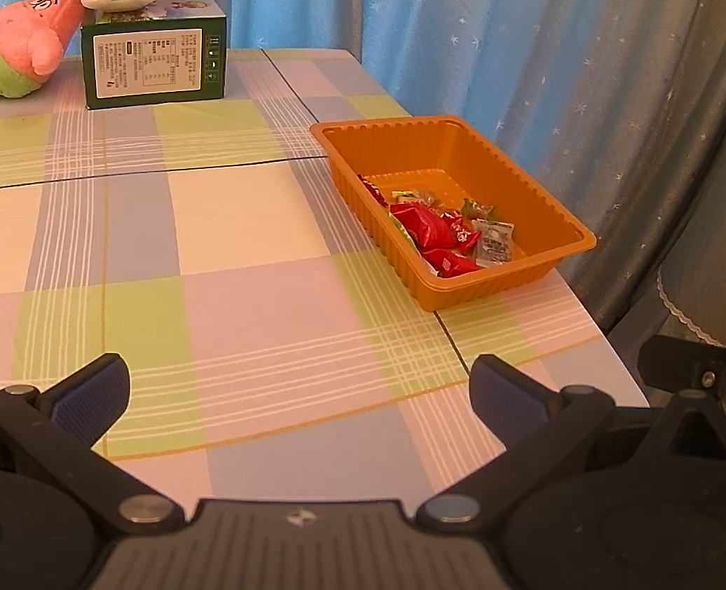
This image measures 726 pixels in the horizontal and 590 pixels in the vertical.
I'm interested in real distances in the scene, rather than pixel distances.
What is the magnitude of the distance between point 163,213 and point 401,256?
24.8 centimetres

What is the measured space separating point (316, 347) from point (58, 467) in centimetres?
36.7

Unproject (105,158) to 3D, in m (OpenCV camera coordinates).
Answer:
(-0.306, -0.159, 0.556)

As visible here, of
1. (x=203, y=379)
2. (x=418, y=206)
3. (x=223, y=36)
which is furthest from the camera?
(x=223, y=36)

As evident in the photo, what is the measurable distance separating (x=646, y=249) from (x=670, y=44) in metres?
0.621

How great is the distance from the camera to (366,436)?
382 millimetres

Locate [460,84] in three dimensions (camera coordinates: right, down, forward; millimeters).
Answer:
(218, -445, 1052)

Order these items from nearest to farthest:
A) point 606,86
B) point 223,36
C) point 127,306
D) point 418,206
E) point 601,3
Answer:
point 127,306, point 418,206, point 223,36, point 601,3, point 606,86

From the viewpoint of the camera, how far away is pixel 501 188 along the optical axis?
59.4 cm

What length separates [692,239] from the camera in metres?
1.165

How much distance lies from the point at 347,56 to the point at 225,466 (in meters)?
0.825

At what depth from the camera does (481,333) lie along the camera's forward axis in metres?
0.475

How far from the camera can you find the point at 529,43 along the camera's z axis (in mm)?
1041

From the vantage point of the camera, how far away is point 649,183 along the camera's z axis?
1334 millimetres

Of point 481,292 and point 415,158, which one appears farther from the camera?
point 415,158

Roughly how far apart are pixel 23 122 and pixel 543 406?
73.5 cm

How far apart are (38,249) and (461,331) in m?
0.411

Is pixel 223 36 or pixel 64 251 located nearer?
pixel 64 251

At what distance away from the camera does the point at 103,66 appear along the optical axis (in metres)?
0.596

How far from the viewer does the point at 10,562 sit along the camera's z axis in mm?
44

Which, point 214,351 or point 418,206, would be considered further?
point 418,206

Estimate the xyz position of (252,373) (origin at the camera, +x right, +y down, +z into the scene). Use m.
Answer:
(-0.085, 0.062, 0.400)

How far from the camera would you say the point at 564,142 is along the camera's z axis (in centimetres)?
122.4
